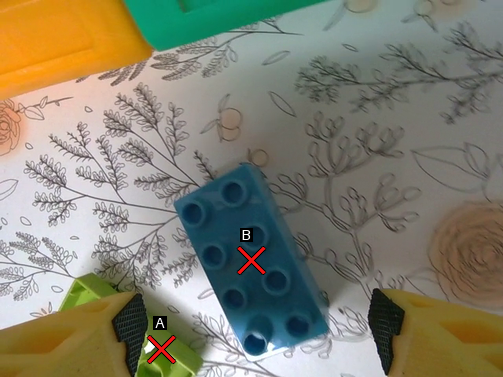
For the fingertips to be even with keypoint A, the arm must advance 1.5 centimeters.
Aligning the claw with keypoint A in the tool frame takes 3.8 centimeters to the left and 3.9 centimeters down.
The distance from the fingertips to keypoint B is 1.6 centimeters.
